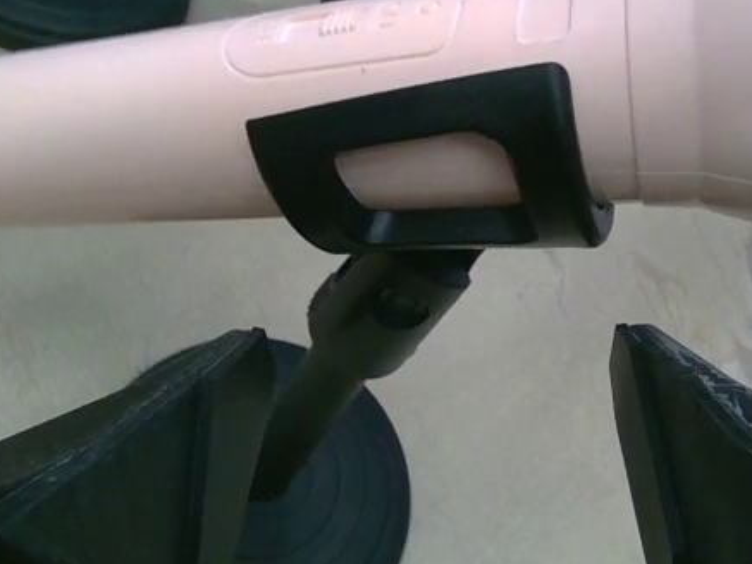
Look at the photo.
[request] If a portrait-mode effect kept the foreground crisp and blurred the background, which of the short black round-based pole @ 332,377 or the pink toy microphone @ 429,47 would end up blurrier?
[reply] The short black round-based pole
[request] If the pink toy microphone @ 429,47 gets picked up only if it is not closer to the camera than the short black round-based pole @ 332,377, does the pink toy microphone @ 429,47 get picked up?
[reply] No
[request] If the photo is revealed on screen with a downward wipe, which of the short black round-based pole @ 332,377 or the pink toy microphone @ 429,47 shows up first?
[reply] The pink toy microphone
